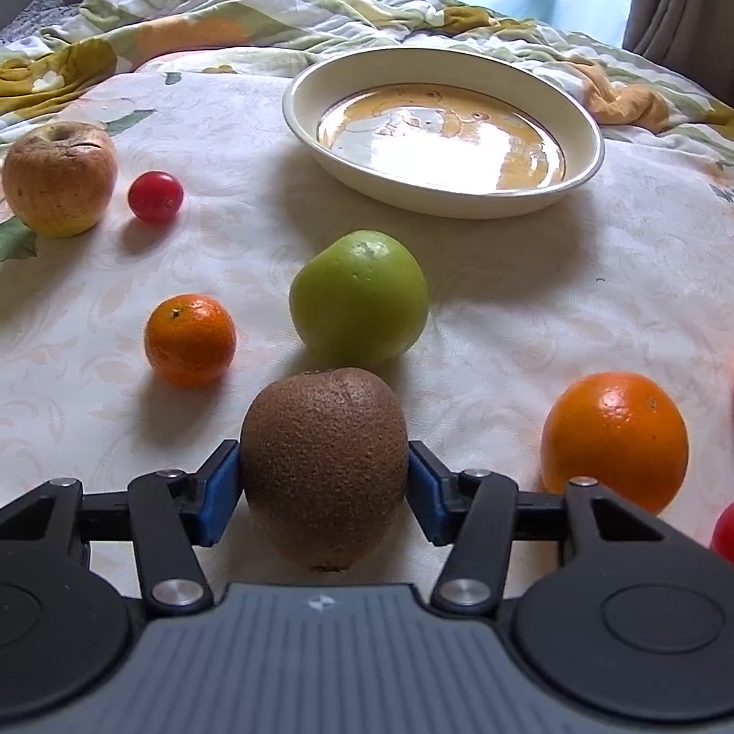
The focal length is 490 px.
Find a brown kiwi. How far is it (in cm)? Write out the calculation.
Pixel: (324, 464)
Endpoints: (242, 470), (407, 470)
Apparent size = 407 - 242 = 165 px
Actual size ≈ 4.1 cm
Distance = focal length * actual size / apparent size = 490 * 4.1 / 165 = 12.2 cm
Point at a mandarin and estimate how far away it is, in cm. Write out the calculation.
Pixel: (189, 339)
Endpoints: (190, 293), (190, 388)
Apparent size = 388 - 293 = 95 px
Actual size ≈ 3.6 cm
Distance = focal length * actual size / apparent size = 490 * 3.6 / 95 = 18.6 cm
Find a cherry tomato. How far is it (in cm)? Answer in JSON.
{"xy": [154, 196], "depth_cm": 23.8}
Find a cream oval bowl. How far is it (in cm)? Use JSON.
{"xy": [444, 196], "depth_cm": 20.6}
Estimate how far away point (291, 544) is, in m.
0.114
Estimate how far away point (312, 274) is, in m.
0.172
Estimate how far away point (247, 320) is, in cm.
20.8
